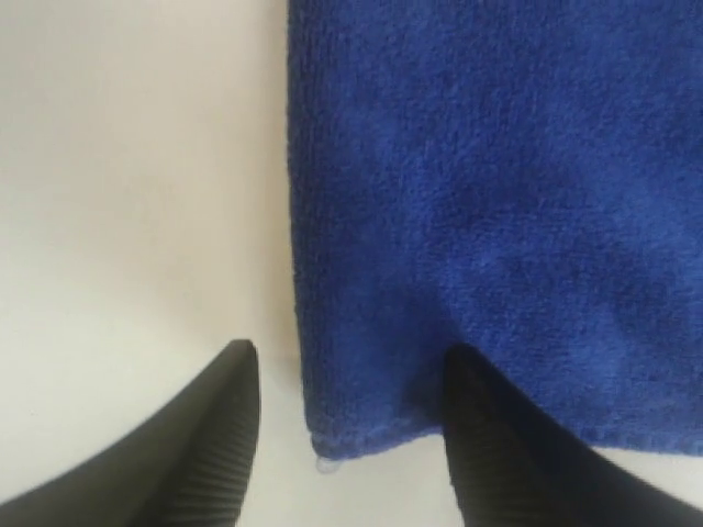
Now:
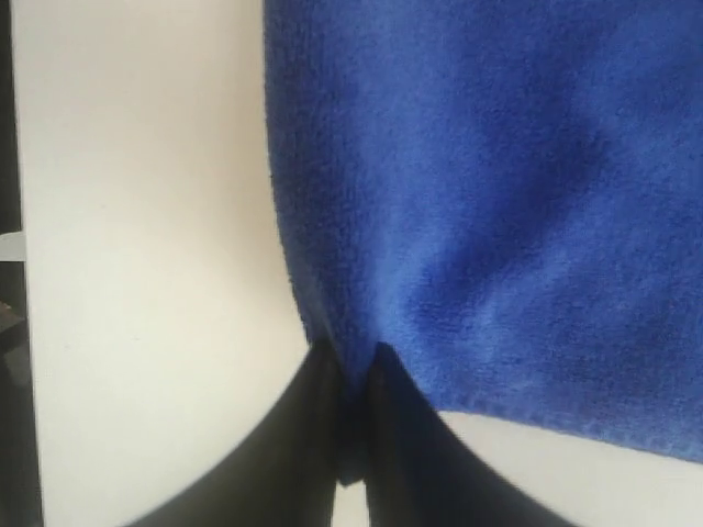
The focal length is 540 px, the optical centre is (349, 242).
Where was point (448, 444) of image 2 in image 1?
on the gripper
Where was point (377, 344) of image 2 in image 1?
on the gripper
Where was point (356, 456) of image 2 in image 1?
on the gripper
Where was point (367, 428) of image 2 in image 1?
on the gripper
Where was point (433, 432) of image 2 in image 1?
on the gripper
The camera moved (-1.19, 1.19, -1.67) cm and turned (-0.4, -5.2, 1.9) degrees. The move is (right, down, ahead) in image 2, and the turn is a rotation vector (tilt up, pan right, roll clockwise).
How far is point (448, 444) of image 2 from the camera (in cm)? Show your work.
In image 1: it moves with the camera, so can't triangulate
Depth ≈ 7.8 cm
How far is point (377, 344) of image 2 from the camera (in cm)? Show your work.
In image 1: it moves with the camera, so can't triangulate
Depth ≈ 11.8 cm
